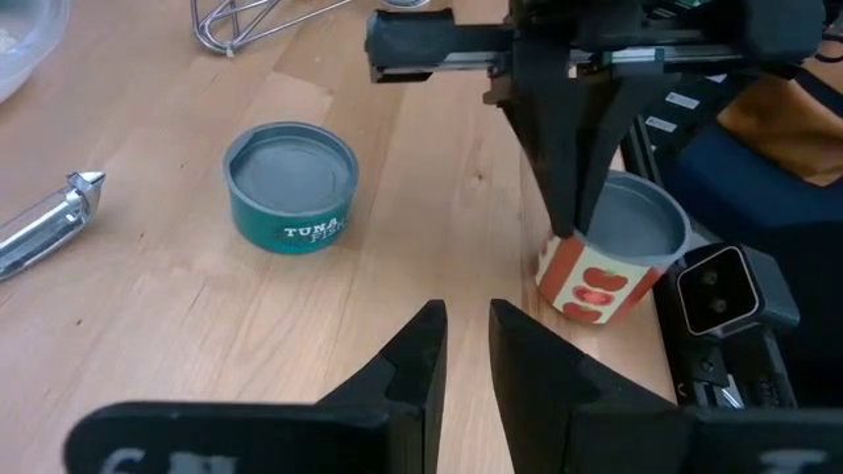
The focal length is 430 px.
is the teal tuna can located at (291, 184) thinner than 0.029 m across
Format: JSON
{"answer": false}
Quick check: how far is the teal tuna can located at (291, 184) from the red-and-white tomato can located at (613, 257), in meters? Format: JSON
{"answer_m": 0.159}
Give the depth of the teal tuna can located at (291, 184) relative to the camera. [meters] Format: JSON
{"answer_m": 0.213}
